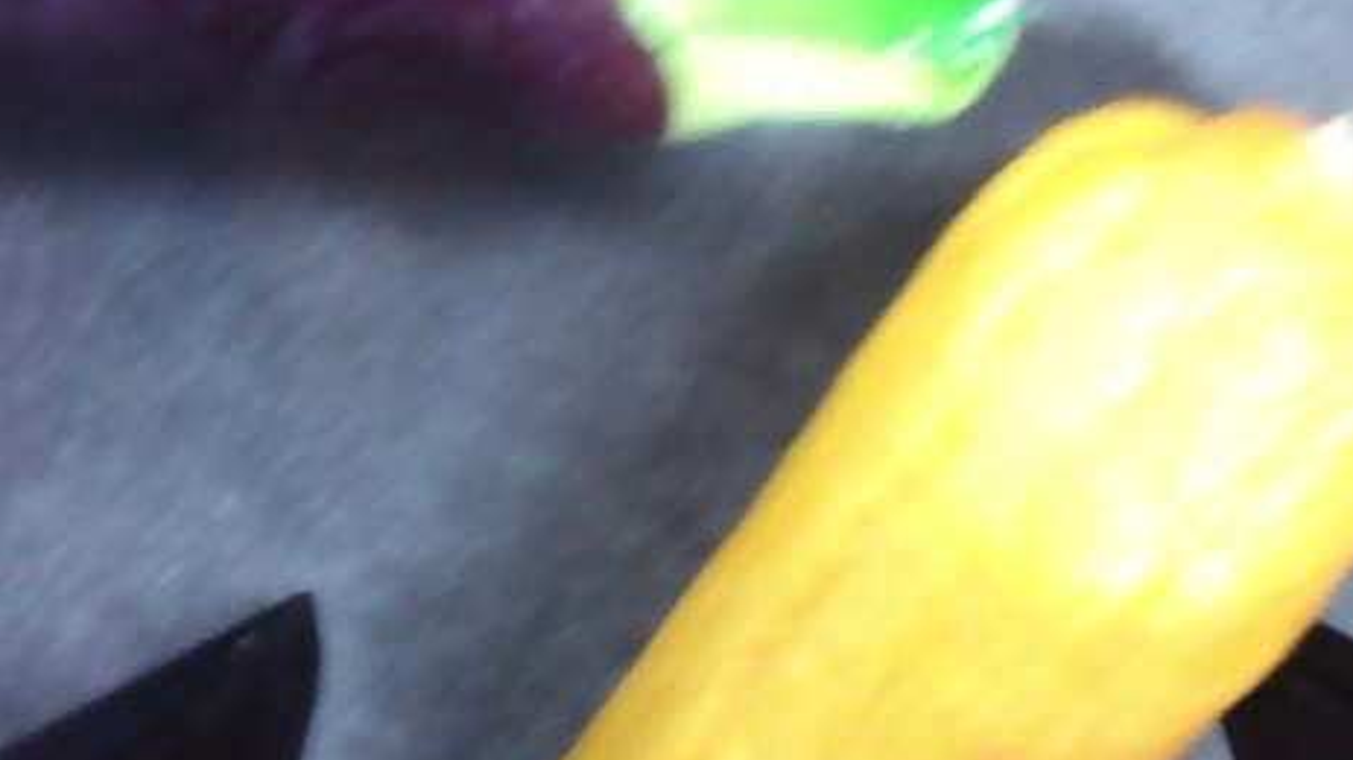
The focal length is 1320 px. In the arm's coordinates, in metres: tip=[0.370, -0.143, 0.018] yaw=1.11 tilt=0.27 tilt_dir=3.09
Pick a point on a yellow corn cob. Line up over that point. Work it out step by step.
Yellow corn cob: at (977, 656)
Spot straight below the gripper: (767, 632)
Error right in the picture ≈ 0.019 m
Error up in the picture ≈ 0.008 m
Picture right, in the arm's axes = (cos(yaw), sin(yaw)) = (cos(1.11), sin(1.11)) = (0.445, 0.896)
Picture up, in the arm's axes = (-sin(yaw), cos(yaw)) = (-0.896, 0.445)
Move = error right · picture right + error up · picture up = 0.019 · (0.445, 0.896) + 0.008 · (-0.896, 0.445) = (0.001, 0.021) m
Target = tip + move = (0.370, -0.143) + (0.001, 0.021) = (0.371, -0.122) m
Distance to move = √(0.001² + 0.021²) = 0.021 m
Lined up before moving (within 0.02 m)? 0.021 ≥ 0.02, so no
